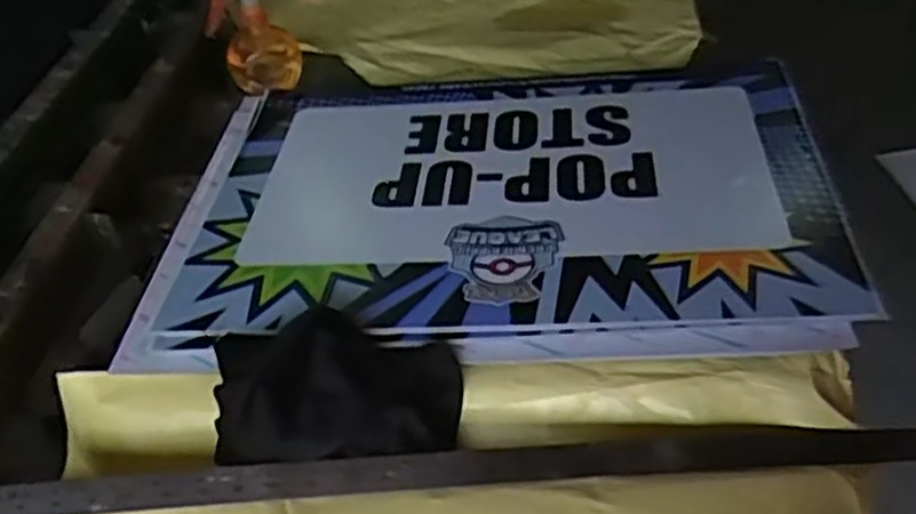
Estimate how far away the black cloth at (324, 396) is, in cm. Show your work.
Edge pixels: (214, 390), (462, 376)
Actual size ~ 19.3 cm
Apparent size = sqrt((462 - 214)**2 + (390 - 376)**2) = 248 px
Focal length ~ 850 px
Distance = focal length * actual size / apparent size = 850 * 19.3 / 248 = 66.1 cm
